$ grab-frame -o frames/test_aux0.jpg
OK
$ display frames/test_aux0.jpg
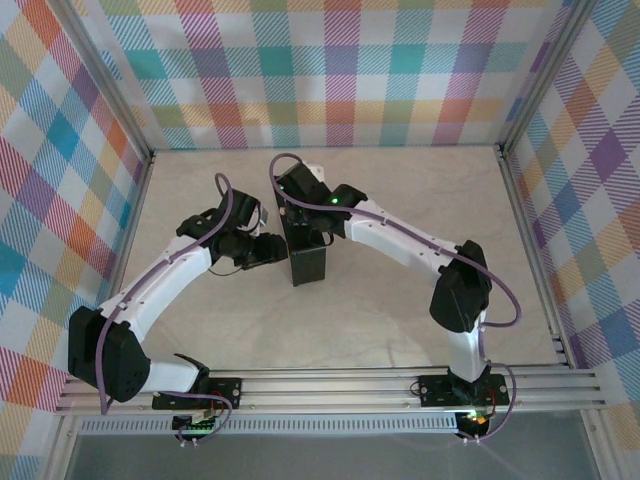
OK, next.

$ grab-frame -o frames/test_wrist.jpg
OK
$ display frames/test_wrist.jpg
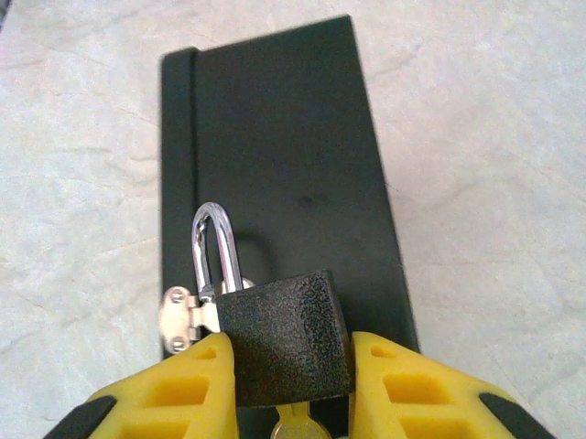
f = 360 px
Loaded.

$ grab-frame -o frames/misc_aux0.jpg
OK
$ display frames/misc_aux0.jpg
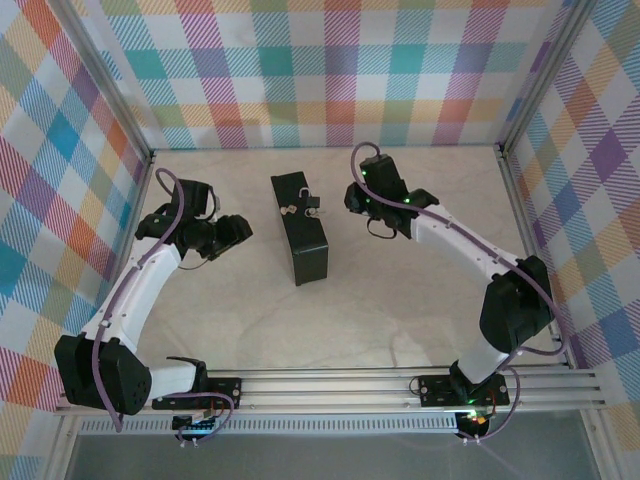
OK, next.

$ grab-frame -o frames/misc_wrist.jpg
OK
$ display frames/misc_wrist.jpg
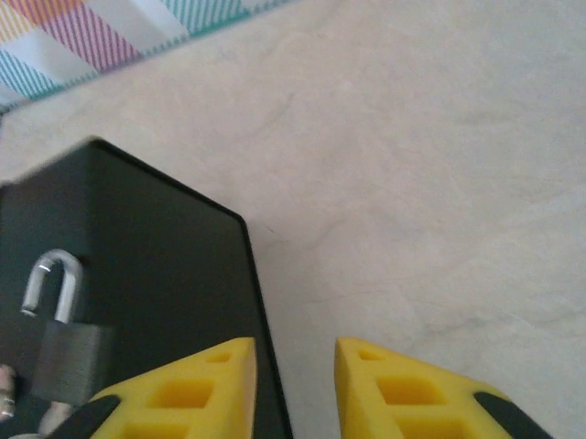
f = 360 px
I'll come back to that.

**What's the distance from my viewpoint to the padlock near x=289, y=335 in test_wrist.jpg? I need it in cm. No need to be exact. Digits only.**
9

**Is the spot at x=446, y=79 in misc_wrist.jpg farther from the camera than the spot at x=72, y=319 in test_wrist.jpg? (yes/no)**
No

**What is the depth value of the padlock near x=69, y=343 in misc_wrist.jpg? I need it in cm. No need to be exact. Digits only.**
14

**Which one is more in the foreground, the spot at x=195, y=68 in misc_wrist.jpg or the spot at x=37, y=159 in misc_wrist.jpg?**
spot at x=195, y=68 in misc_wrist.jpg

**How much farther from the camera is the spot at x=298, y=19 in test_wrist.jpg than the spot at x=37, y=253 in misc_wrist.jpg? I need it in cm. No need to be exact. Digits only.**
19

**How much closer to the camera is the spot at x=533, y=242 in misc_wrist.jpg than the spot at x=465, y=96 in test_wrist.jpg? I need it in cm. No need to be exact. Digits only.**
7

